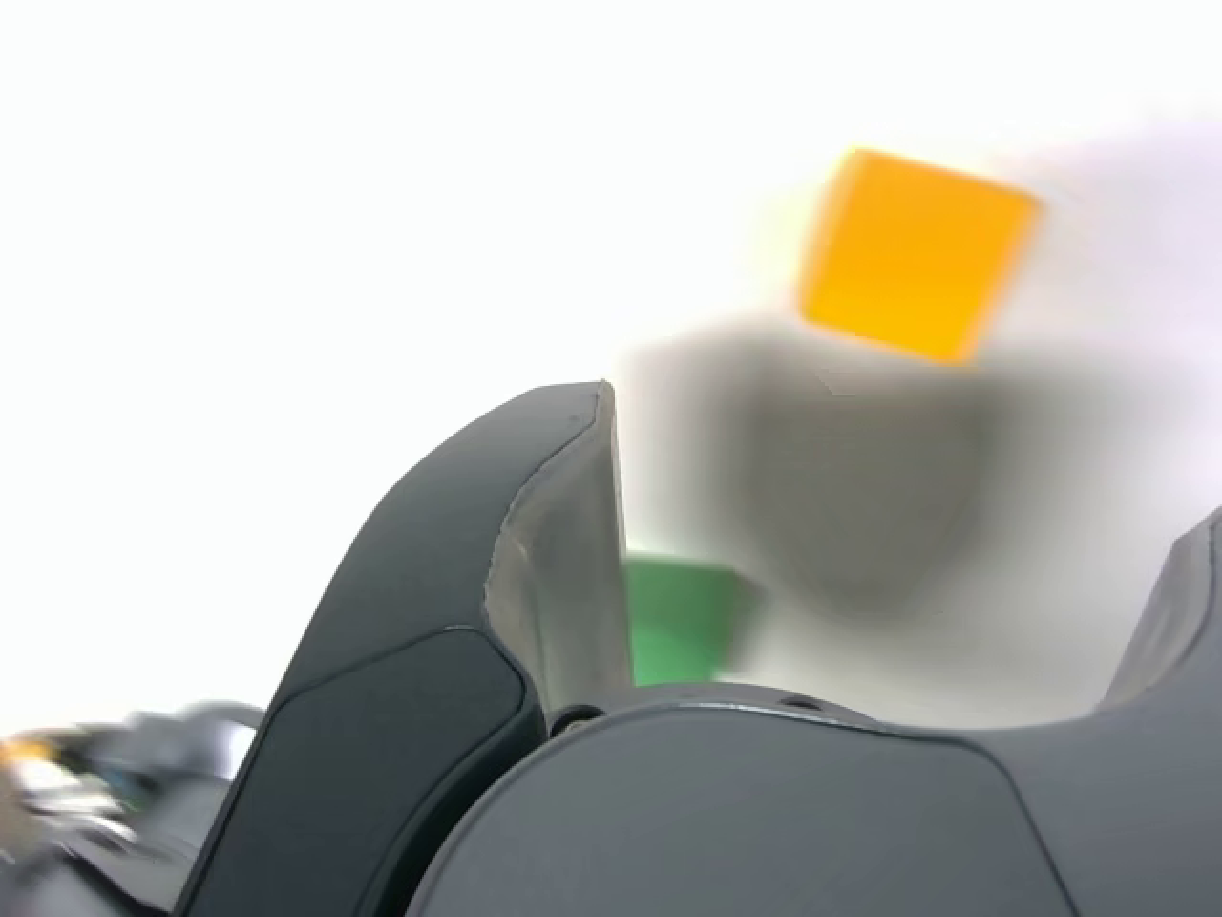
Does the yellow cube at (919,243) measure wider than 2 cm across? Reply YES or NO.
YES

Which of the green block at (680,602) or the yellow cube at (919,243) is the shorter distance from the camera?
yellow cube

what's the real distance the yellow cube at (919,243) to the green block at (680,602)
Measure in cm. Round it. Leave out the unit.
13

